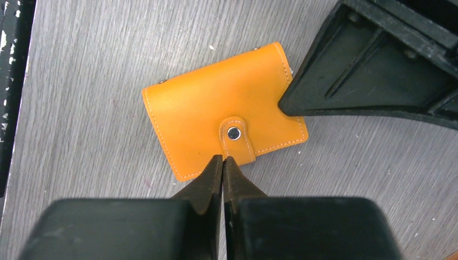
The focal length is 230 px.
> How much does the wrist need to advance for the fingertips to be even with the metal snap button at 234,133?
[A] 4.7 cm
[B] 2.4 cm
[B]
